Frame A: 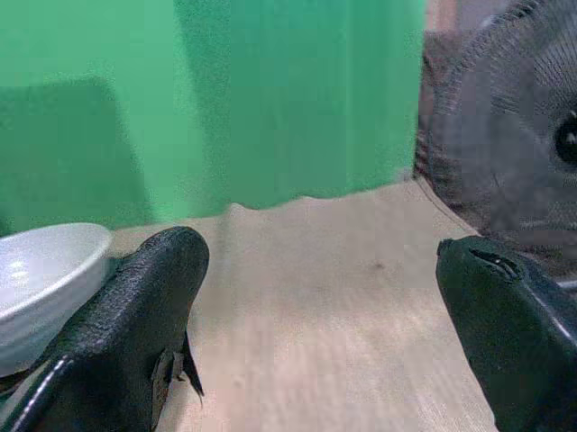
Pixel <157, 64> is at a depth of 36 centimeters.
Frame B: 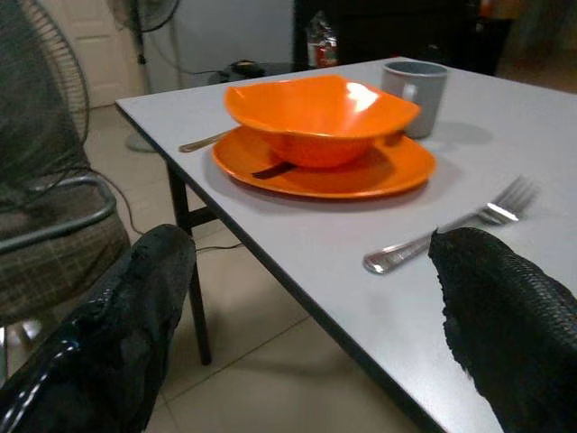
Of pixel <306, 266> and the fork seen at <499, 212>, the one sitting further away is the fork seen at <499, 212>.
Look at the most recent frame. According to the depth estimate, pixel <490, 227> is 32 centimeters from the camera.
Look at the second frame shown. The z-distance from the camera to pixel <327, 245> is 30 centimeters.
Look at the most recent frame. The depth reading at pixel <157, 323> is 8 centimeters.
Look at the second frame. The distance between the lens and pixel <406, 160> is 40 centimeters.
